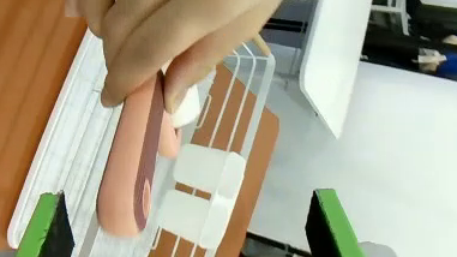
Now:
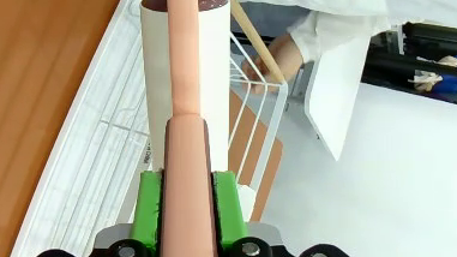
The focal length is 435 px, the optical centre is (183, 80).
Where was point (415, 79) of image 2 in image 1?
[419, 59]
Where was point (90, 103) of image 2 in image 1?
[84, 75]
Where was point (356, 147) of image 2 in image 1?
[357, 124]
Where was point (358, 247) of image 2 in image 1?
[360, 223]
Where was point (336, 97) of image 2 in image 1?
[334, 75]
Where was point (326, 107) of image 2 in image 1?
[324, 83]
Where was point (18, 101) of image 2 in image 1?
[17, 73]
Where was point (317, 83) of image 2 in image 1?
[312, 58]
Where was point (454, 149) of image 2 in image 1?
[453, 125]
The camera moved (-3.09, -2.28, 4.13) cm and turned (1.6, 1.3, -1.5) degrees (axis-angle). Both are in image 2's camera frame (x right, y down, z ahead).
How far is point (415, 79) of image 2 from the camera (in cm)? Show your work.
In image 1: (419, 59)
Lens distortion: too large to triangulate
Depth ~ 303.4 cm
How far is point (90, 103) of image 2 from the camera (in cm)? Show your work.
In image 1: (84, 75)
Lens distortion: small
Without the rotation = (84, 75) rotated by (-1.6, -1.3, 1.5) degrees = (74, 84)
Parallax in y = 84 - 103 = -19 px
Pixels from centre = 84 - 80 = 4 px
Depth = (focal length * move down - pixels from centre * move ahead) / parallax = (435 * (-2.28) - 4 * 4.13) / (-19) = (-991.8 - 16.52) / (-19) = -1008.32 / (-19) = 53.1 cm
